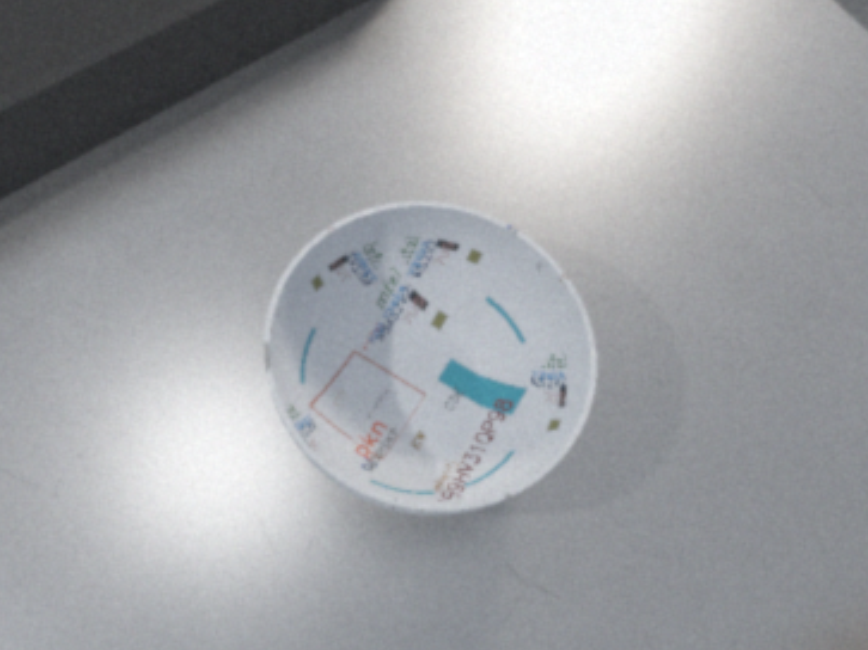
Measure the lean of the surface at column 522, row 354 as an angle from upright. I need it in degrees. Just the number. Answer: 43
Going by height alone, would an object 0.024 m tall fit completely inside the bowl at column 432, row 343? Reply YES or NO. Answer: YES
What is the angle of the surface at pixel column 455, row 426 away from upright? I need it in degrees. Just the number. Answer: 89
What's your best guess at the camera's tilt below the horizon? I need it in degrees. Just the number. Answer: 64
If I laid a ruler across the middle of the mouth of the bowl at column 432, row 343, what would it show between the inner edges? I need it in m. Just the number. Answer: 0.111
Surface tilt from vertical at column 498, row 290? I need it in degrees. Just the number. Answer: 34
